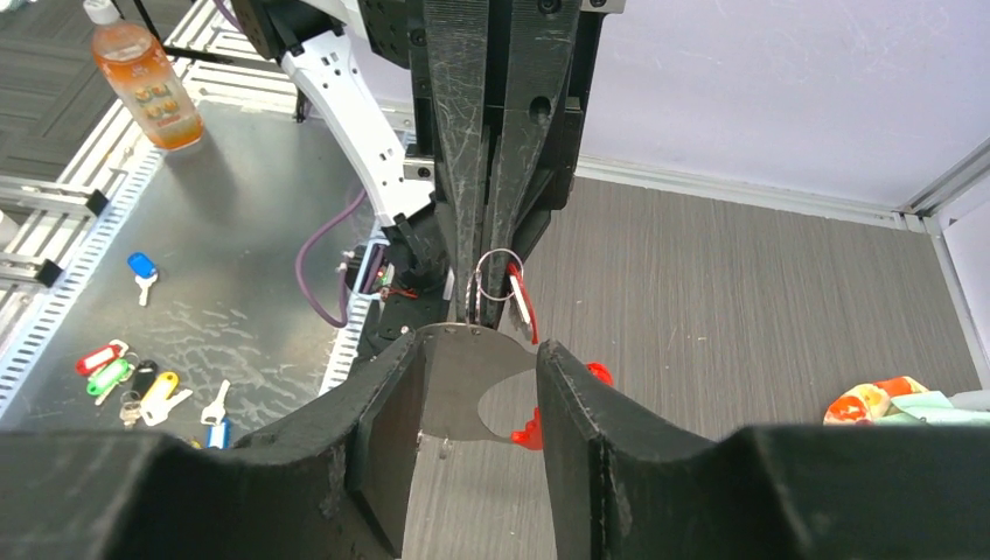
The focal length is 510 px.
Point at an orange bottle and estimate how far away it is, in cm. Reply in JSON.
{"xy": [129, 53], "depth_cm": 62.7}
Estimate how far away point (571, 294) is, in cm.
68.1
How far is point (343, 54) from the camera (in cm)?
49.1
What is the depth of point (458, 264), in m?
0.178
